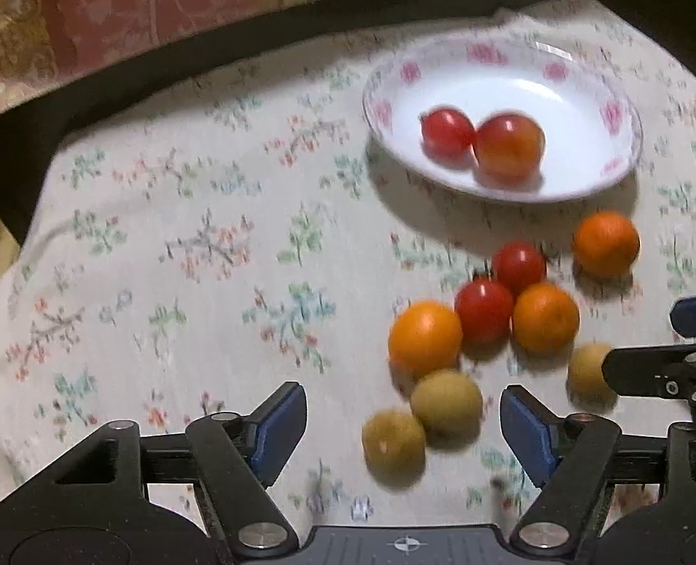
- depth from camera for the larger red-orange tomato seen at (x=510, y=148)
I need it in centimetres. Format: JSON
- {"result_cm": 24.4}
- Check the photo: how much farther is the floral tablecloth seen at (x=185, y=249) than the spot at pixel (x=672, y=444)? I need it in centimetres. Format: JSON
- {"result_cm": 19.3}
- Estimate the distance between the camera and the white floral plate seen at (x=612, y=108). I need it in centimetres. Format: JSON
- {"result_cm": 27.5}
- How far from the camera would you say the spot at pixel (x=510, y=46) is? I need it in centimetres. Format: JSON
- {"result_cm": 32.1}
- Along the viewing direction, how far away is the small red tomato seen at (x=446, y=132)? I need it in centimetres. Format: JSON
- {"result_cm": 26.9}
